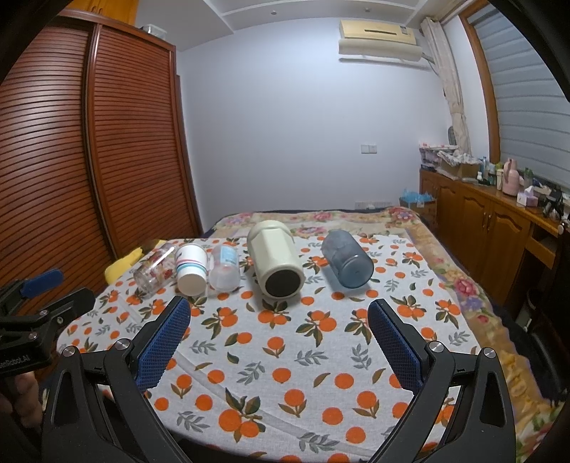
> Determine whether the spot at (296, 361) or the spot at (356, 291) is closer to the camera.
The spot at (296, 361)
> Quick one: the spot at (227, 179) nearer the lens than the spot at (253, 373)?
No
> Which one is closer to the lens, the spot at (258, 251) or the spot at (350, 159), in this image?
The spot at (258, 251)
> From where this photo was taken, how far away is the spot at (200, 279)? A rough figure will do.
35 cm
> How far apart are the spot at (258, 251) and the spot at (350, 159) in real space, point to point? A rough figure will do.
204 cm
